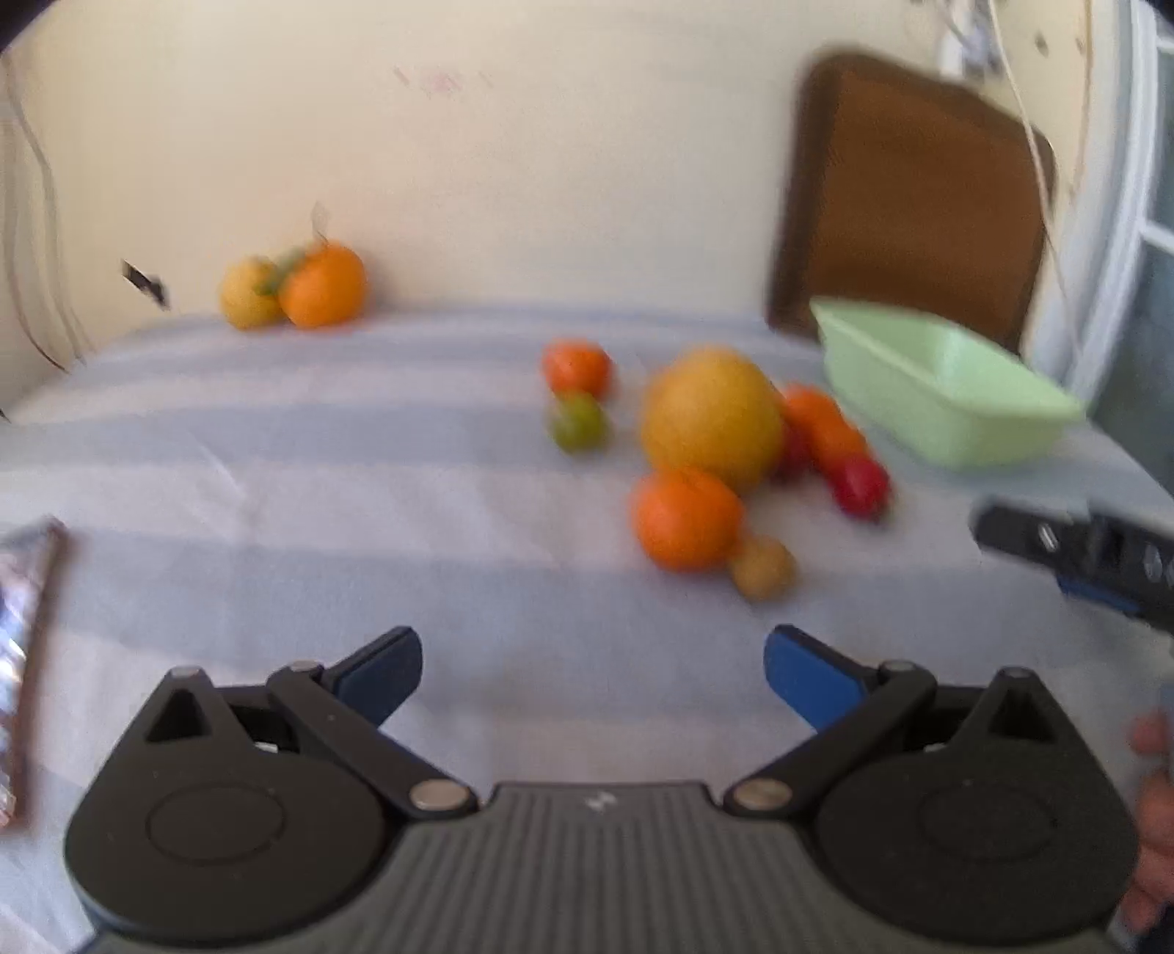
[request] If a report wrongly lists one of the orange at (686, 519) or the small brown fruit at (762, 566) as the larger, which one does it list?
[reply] The small brown fruit
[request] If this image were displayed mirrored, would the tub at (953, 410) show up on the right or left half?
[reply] Left
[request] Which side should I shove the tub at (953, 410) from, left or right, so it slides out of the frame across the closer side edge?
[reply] Left
